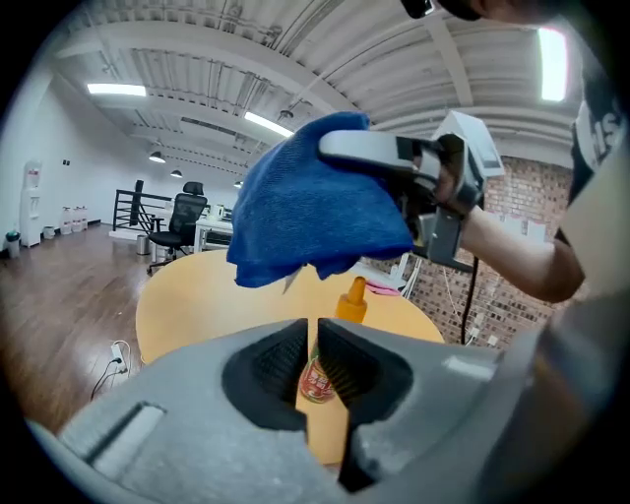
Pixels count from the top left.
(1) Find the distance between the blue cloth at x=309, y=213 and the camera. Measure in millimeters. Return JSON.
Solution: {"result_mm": 117}
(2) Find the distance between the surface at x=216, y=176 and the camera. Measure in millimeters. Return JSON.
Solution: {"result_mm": 4469}
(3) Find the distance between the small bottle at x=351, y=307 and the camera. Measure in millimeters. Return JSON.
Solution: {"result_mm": 138}
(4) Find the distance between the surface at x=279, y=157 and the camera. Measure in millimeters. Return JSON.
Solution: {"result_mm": 120}
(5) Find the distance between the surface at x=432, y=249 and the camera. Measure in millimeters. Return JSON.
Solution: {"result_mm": 123}
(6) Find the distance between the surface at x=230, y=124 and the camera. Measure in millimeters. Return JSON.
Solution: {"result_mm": 2287}
